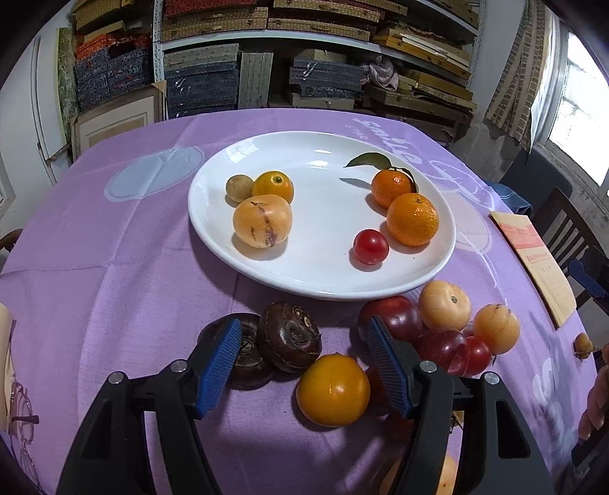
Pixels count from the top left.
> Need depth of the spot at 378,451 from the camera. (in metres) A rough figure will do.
0.10 metres
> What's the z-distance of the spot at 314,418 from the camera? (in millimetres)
95 millimetres
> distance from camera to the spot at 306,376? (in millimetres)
105 millimetres
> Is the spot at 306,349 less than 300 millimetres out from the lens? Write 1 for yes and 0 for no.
1
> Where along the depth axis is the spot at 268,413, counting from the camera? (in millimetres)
112 millimetres
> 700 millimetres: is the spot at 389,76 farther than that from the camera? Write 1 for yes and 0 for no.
1
